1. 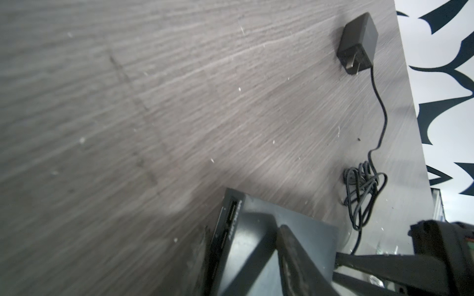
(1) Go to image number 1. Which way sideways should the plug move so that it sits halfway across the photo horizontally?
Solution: Left.
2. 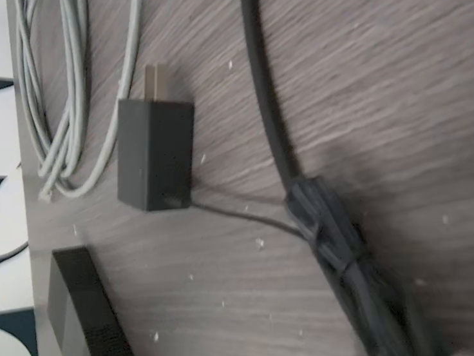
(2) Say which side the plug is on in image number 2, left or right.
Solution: Left.
